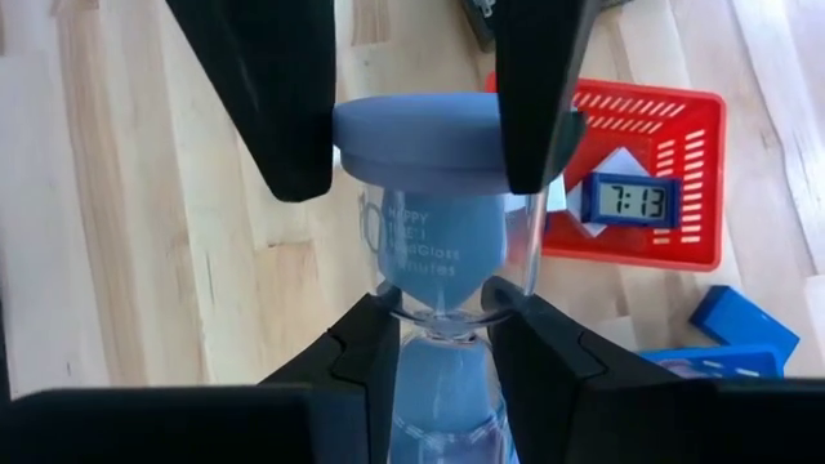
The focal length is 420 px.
The longest measurement of the small clock is around 2.5 inches.
The width of the small clock is 1.3 inches.
